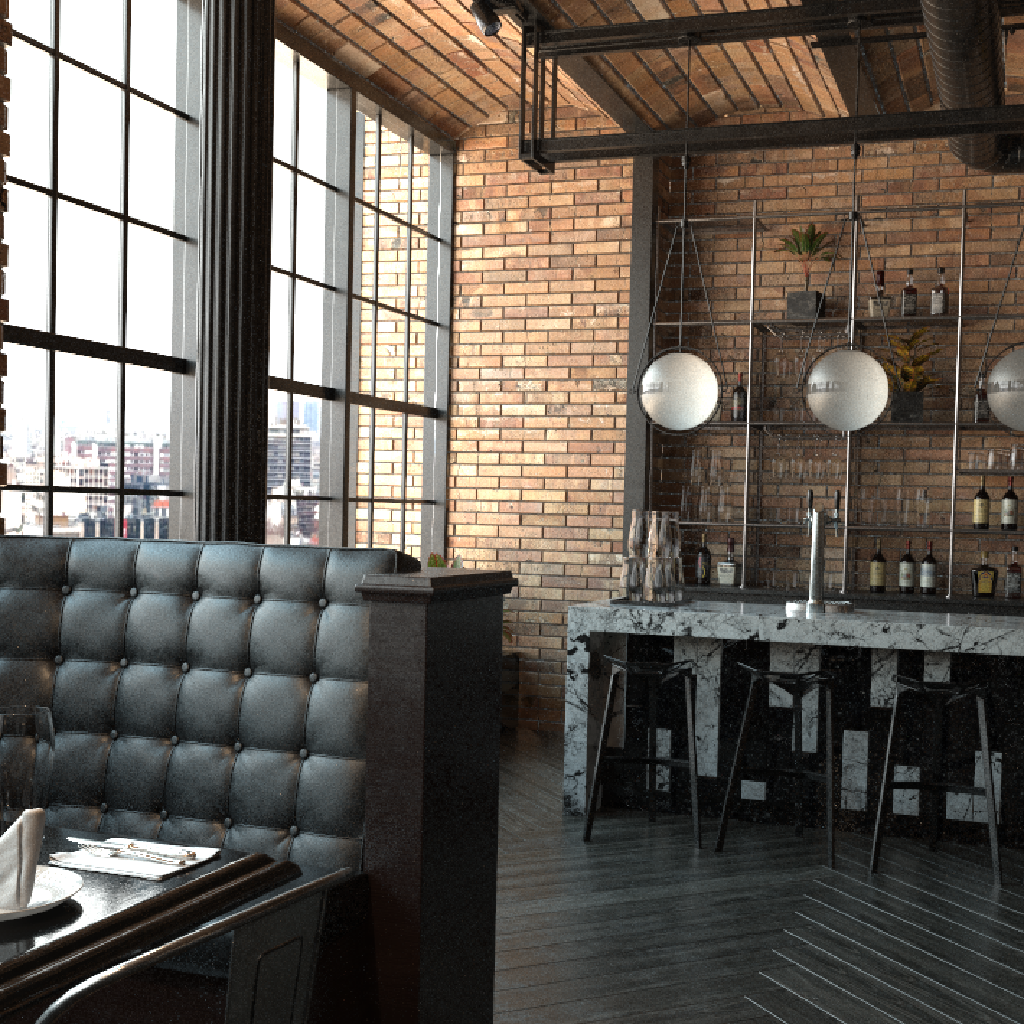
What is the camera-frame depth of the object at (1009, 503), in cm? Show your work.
Edges: (1012, 477), (1008, 530)
Actual size across the line of sight: about 28.9 cm
Apparent size = sqrt((1012 - 1008)^2 + (530 - 477)^2) = 53 px
Focal length: about 1280 px
Distance = focal length * actual size / apparent size = 1280 * 28.9 / 53 = 698.0 cm
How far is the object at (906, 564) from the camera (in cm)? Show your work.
Edges: (907, 541), (907, 594)
Actual size across the line of sight: about 29.4 cm
Apparent size = 594 - 541 = 53 px
Distance = focal length * actual size / apparent size = 1280 * 29.4 / 53 = 710.0 cm
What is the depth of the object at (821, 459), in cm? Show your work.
Edges: (820, 445), (821, 479)
Actual size across the line of sight: about 19.9 cm
Apparent size = sqrt((821 - 820)^2 + (479 - 445)^2) = 34 px
Distance = focal length * actual size / apparent size = 1280 * 19.9 / 34 = 749.2 cm
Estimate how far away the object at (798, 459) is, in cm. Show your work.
Edges: (797, 440), (799, 482)
Actual size across the line of sight: about 23.3 cm
Apparent size = sqrt((799 - 797)^2 + (482 - 440)^2) = 42 px
Distance = focal length * actual size / apparent size = 1280 * 23.3 / 42 = 710.1 cm
